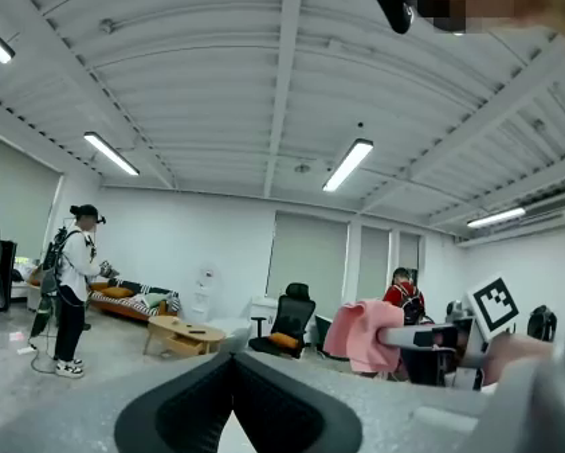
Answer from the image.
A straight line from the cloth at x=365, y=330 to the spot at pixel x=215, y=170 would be 3.5 meters long.
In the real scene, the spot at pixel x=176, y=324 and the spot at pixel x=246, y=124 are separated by 2.5 meters, point to point.
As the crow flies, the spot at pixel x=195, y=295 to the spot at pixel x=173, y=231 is 1.3 meters.
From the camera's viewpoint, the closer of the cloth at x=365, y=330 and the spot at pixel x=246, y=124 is the cloth at x=365, y=330.
